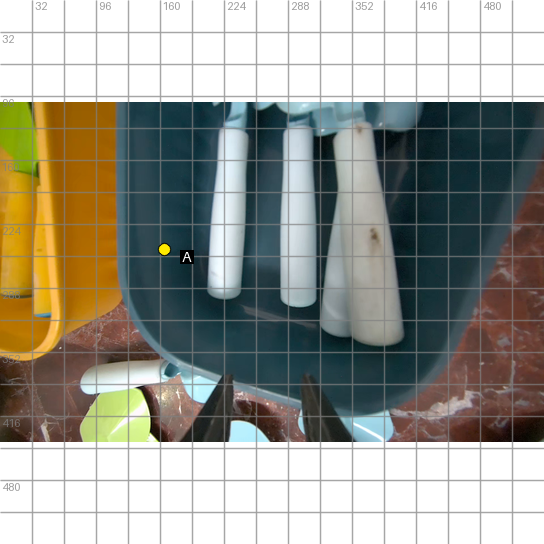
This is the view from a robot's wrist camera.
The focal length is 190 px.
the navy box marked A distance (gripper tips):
3.9 inches
